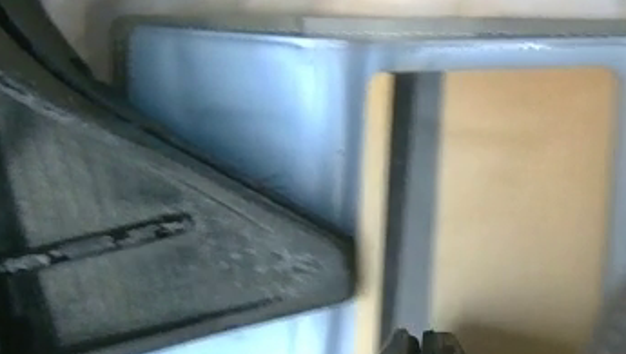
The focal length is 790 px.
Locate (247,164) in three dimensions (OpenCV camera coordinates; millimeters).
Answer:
(-14, -3, 187)

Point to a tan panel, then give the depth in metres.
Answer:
[510, 189], 0.148 metres

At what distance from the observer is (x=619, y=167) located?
0.446 ft

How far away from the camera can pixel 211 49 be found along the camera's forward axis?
0.641 feet

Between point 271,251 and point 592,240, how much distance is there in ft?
0.213

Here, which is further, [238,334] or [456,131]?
[238,334]

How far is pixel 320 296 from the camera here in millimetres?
163

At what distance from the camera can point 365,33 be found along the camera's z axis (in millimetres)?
179

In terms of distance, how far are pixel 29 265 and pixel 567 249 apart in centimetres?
10.6

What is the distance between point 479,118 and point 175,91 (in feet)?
0.273

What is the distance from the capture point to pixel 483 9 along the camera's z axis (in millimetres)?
162

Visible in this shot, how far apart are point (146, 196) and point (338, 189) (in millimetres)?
39

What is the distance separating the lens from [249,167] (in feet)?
0.612

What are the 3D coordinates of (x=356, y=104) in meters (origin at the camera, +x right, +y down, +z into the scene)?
(0.010, -0.015, 0.168)

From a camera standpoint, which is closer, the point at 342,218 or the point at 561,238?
the point at 561,238

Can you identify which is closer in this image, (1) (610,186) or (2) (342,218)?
(1) (610,186)

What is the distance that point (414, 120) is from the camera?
6.37 inches

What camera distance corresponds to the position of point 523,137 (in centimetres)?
14.7
